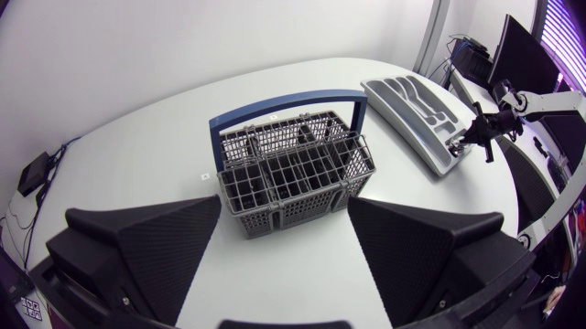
Prompt: What's the distance from my viewpoint to the blue handle near [285, 100], in mm? Tell me briefly.
Response: Maybe 229 mm.

Prompt: Which of these is closer to the viewer: point [211, 316] or point [341, 235]? Tell me briefly.
Response: Going with point [211, 316].

Prompt: I'm wondering how far the blue handle near [285, 100] is from point [369, 258]. (in mm) Answer in a sentence.
Response: I'd say 186 mm.

Prompt: From the camera's viewpoint, is point [449, 193] closer in than point [270, 18]? Write 1 for yes and 0 for no.
Response: 1

Prompt: Which one is farther, camera-wise: point [369, 258] or point [330, 150]? Tell me briefly.
Response: Farther: point [330, 150]

